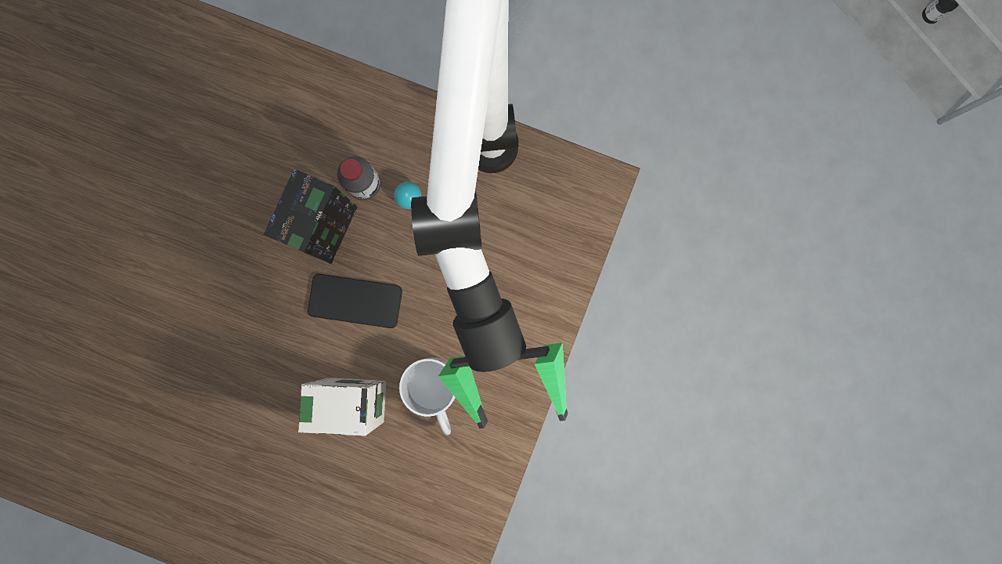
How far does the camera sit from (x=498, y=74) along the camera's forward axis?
2.994 feet

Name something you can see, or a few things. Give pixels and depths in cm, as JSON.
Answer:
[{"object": "ball", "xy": [405, 194], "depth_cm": 123.6}, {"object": "box", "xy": [342, 406], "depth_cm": 108.5}]

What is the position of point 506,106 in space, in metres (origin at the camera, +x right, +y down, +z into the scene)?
(0.008, -0.232, 1.058)

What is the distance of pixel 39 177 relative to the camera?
4.206 feet

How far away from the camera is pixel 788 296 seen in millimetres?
2037

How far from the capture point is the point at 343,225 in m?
1.241

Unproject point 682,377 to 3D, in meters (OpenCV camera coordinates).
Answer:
(0.460, 0.241, 2.023)

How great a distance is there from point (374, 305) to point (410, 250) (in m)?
0.105

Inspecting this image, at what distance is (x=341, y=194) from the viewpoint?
1.155 meters

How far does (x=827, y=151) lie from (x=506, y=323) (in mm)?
1482

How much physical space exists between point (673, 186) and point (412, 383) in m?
1.071

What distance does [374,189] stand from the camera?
1247 millimetres

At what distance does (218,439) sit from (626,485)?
3.614ft

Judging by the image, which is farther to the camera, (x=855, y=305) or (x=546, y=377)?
(x=855, y=305)

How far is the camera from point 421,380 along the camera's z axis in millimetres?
1256

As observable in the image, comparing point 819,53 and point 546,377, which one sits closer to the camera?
point 546,377

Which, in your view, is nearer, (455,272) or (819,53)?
(455,272)

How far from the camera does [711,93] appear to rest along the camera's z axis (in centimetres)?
207.3
